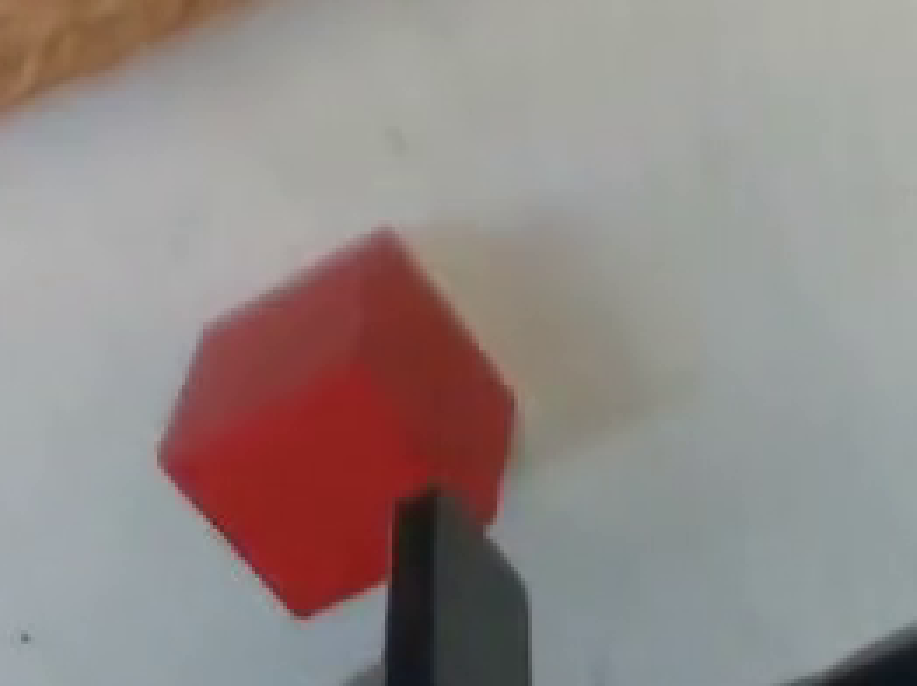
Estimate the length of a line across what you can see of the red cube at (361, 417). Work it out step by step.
Actual size ≈ 6.7 cm
Edge pixels: (201, 510), (477, 351)
Size in pixels = √((477 - 201)² + (510 - 351)²) = 319 px
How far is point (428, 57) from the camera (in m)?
0.409
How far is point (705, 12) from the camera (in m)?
0.399
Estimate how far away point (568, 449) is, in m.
0.467
